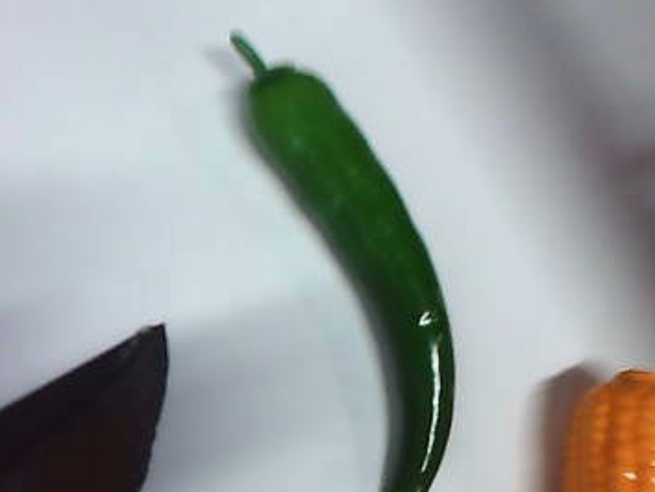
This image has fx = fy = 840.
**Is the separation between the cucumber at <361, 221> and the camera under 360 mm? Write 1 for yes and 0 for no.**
1

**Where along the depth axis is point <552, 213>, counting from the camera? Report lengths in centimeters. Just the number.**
34

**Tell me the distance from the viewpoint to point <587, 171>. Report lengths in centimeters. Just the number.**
36

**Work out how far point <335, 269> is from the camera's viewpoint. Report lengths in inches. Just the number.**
12

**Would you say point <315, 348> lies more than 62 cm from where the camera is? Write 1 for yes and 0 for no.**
0

